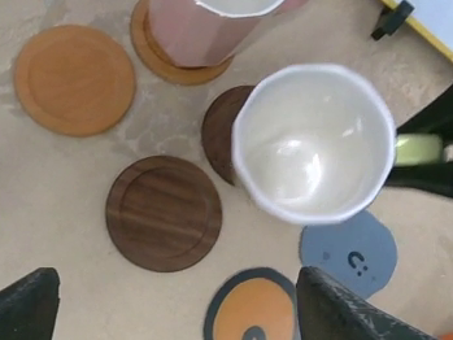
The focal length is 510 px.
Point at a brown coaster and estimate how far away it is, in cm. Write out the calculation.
Location: (162, 203)
Endpoints: (164, 156), (164, 271)
Apparent size = 271 - 156 = 115 px
True size: about 8.9 cm
Distance from the camera = focal length * true size / apparent size = 510 * 8.9 / 115 = 39.5 cm
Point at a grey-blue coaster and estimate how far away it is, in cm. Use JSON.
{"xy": [356, 251], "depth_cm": 42.9}
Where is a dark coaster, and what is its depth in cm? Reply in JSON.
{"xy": [217, 125], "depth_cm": 41.1}
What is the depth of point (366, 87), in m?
0.26
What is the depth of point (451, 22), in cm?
45.1
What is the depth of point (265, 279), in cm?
40.4
